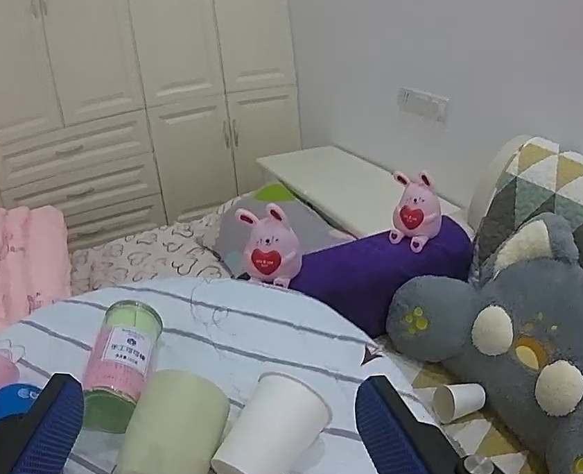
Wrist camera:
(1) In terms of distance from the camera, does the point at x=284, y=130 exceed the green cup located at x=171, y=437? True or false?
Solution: true
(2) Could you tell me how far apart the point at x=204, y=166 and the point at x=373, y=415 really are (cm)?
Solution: Around 210.0 centimetres.
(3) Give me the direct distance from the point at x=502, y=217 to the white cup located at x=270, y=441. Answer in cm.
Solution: Approximately 79.7 centimetres.
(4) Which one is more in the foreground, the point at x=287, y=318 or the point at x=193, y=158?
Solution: That would be the point at x=287, y=318.
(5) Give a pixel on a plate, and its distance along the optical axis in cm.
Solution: This photo doesn't show any plate.
